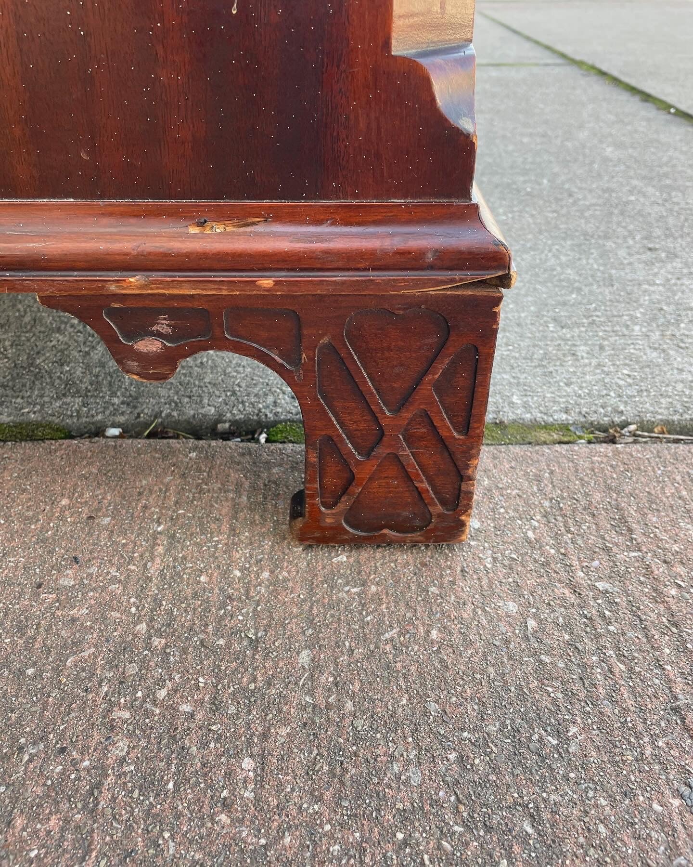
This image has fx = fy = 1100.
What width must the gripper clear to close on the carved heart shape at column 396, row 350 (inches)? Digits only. 1.8
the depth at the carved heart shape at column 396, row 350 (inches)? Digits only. 21.2
